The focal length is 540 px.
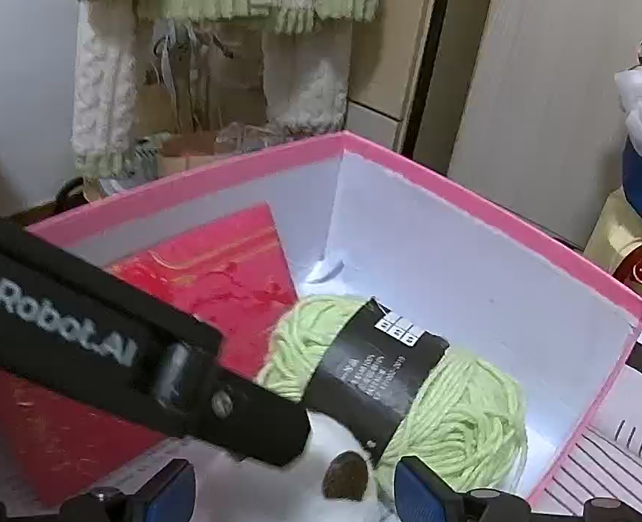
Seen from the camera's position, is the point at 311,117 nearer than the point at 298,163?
No

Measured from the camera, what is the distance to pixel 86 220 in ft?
0.748

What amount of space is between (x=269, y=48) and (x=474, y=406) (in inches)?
40.82

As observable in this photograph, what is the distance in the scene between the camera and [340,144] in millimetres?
336

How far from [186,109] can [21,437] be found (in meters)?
1.375

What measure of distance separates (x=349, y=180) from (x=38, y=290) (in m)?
0.290

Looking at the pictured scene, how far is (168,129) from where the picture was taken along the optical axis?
55.57 inches

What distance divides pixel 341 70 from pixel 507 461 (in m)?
1.065

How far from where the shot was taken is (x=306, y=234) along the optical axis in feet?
1.168

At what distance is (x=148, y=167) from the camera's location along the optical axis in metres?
1.172

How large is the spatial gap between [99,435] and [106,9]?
0.788 metres

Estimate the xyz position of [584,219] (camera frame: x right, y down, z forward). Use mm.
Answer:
(445, -82, 861)

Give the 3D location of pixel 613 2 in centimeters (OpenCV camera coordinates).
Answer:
(44.9, -41.6, 69.9)

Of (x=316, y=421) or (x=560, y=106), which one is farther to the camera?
(x=560, y=106)

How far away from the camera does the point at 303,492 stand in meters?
0.171

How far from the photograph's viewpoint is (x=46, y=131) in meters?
1.394

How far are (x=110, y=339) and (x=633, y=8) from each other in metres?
0.894

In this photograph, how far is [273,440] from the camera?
12.5 centimetres

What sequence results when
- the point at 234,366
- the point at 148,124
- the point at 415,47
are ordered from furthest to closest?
1. the point at 148,124
2. the point at 415,47
3. the point at 234,366

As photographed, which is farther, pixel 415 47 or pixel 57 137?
pixel 57 137

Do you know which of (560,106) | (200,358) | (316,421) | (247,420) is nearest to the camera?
(200,358)

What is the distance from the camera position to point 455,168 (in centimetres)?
98.6

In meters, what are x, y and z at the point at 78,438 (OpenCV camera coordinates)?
(-0.109, 0.077, 0.220)
